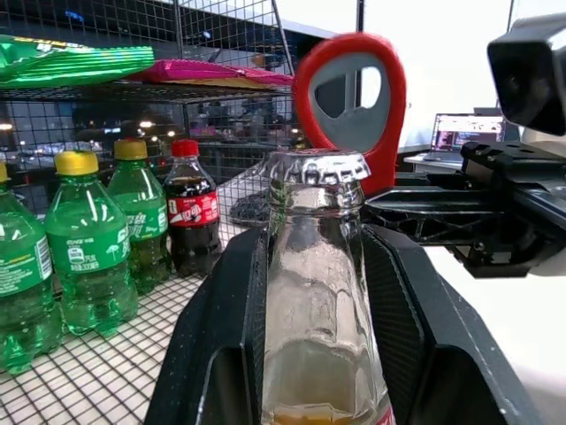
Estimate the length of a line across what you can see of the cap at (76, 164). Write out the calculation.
Physical size ≈ 1.9 cm
Edges: (76, 150), (76, 174)
Size in the image = 174 - 150 = 24 px
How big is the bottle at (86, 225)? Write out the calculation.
Physical size ≈ 16.1 cm
Edges: (76, 151), (101, 334)
Size in the image = √((101 - 76)² + (334 - 151)²) = 185 px
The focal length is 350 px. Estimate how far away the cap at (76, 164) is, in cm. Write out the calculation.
Depth = focal length · physical size / size in the image = 350 · 1.9 / 24 = 27.7 cm
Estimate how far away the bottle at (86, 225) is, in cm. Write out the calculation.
Depth = focal length · physical size / size in the image = 350 · 16.1 / 185 = 30.5 cm
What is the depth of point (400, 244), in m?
0.08
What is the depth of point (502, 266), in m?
0.14
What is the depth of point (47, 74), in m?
0.16
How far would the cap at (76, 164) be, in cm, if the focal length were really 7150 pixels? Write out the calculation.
Depth = focal length · physical size / size in the image = 7150 · 1.9 / 24 = 566.0 cm
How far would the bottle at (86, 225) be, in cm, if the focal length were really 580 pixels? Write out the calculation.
Depth = focal length · physical size / size in the image = 580 · 16.1 / 185 = 50.5 cm
